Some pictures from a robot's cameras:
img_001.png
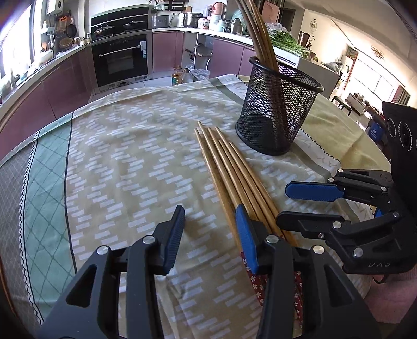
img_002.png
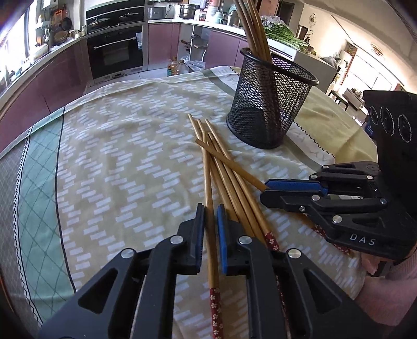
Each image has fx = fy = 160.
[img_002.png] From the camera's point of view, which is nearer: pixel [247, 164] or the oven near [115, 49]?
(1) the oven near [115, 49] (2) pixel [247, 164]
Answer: 2
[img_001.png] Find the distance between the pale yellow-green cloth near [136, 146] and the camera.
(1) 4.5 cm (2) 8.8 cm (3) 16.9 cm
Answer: 3
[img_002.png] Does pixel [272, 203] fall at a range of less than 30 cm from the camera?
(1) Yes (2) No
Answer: 1
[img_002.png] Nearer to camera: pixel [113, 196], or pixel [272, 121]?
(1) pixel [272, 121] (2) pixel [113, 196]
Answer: 2
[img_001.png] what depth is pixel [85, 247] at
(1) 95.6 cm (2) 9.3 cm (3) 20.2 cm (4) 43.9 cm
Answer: 2
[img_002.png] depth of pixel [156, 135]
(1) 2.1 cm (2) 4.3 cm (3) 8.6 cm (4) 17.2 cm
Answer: 4
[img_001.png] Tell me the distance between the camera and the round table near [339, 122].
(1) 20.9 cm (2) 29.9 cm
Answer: 2
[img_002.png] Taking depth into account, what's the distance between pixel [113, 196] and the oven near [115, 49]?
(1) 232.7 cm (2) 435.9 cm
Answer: 1
